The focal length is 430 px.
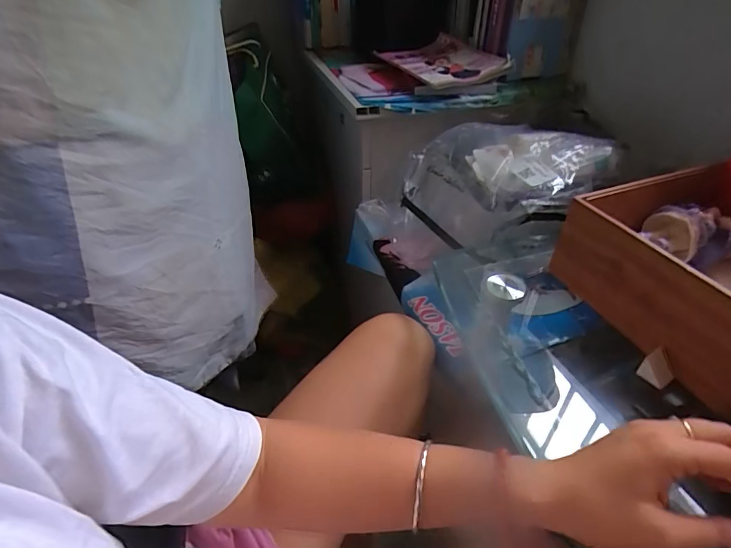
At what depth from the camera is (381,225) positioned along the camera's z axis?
78.0 cm

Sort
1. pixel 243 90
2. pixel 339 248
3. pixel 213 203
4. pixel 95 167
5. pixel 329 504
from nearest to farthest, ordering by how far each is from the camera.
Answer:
pixel 329 504 → pixel 95 167 → pixel 213 203 → pixel 243 90 → pixel 339 248

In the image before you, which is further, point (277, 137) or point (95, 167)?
point (277, 137)

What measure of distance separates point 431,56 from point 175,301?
68.0 centimetres

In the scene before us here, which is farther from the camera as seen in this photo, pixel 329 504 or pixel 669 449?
pixel 329 504

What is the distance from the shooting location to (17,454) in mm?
201

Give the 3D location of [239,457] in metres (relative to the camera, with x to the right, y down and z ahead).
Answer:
(-0.088, 0.129, 0.300)

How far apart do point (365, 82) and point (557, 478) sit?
725 mm

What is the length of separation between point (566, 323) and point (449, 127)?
369mm

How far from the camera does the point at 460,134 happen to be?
0.711 m

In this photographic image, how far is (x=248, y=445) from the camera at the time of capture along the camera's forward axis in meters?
0.309

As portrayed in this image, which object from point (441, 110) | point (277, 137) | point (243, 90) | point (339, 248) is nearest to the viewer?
point (441, 110)

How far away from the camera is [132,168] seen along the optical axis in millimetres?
411

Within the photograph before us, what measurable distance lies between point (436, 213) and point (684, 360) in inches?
13.64

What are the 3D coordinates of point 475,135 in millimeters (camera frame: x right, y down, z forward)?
(182, -230, 705)

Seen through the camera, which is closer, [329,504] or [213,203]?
[329,504]

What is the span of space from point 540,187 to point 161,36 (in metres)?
0.462

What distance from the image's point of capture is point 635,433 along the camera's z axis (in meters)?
0.262

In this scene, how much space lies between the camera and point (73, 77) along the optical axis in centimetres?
34.0

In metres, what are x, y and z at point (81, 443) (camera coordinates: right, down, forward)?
(-0.149, 0.089, 0.227)

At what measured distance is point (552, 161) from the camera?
1.846ft

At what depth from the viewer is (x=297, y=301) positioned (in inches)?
43.85

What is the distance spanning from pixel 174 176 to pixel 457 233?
36.7 centimetres
